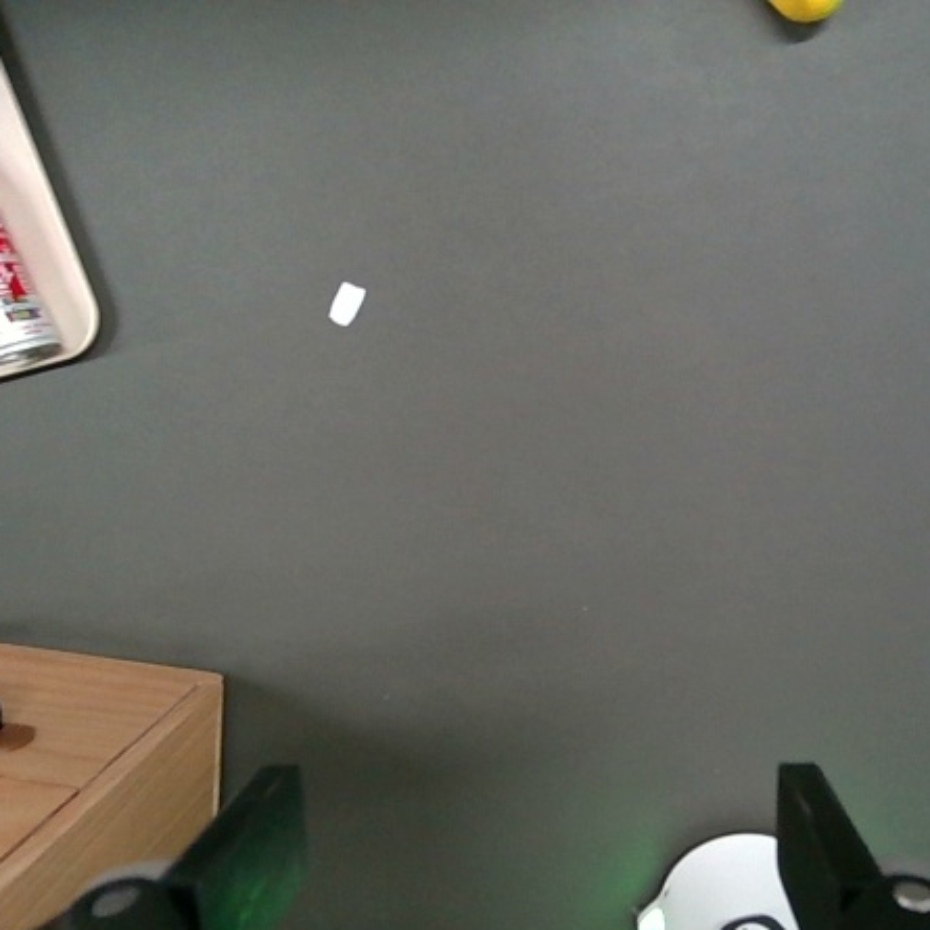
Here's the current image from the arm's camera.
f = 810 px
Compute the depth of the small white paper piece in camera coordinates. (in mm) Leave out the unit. 587
